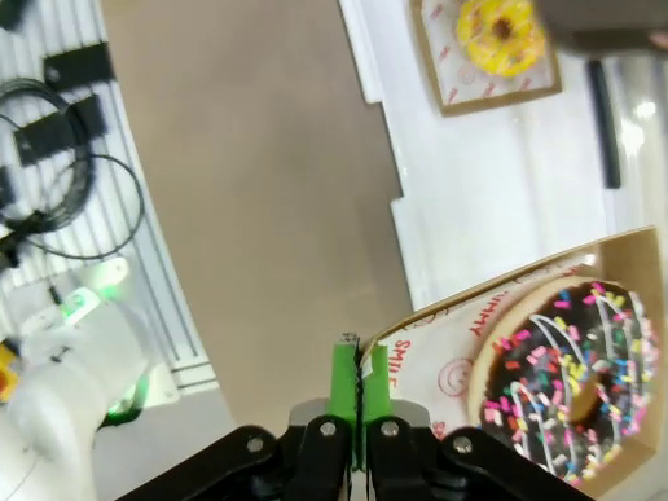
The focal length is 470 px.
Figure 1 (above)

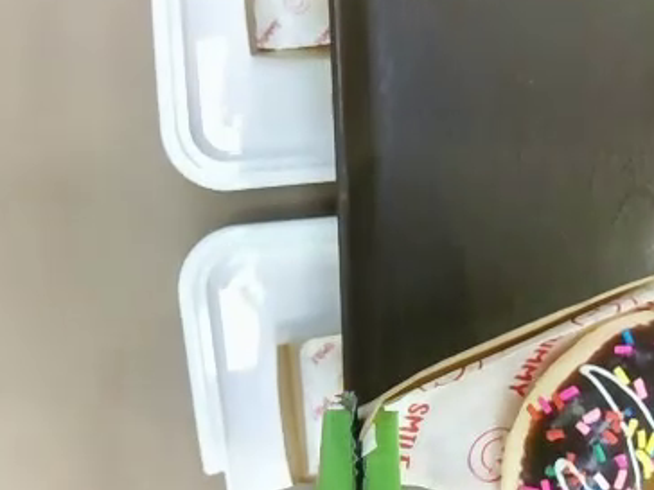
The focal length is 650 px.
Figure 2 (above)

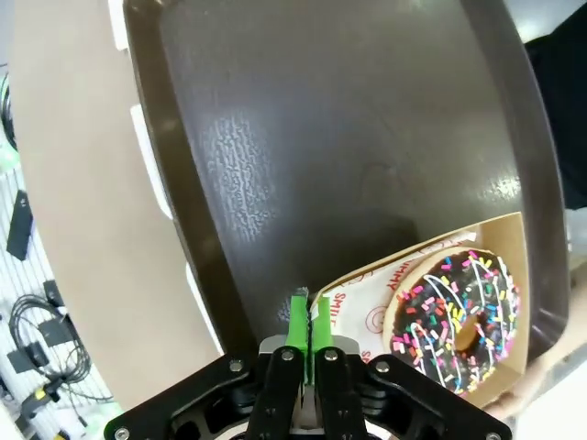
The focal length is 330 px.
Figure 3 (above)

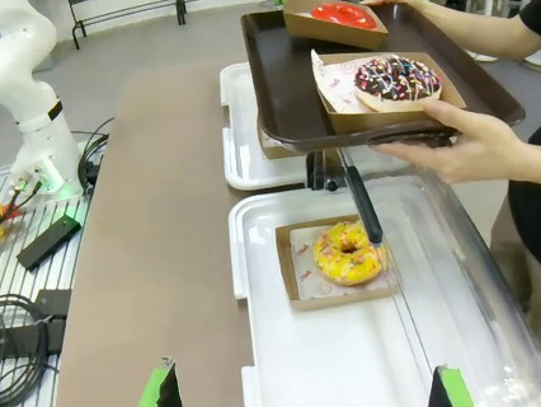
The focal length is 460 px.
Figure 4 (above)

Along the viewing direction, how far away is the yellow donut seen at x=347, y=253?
22.9 inches
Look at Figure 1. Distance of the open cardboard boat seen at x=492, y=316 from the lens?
6.7 inches
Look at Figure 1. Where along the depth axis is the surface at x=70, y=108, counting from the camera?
21.8 inches
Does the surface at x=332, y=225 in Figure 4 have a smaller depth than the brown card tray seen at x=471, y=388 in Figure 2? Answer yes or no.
no
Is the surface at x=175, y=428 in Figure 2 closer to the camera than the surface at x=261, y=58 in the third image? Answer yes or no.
no
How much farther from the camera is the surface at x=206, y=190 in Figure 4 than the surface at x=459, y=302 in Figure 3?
23.3 inches
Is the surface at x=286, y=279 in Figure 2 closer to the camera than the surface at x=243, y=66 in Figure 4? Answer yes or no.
yes
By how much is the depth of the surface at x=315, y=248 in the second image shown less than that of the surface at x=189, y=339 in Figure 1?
8.9 inches
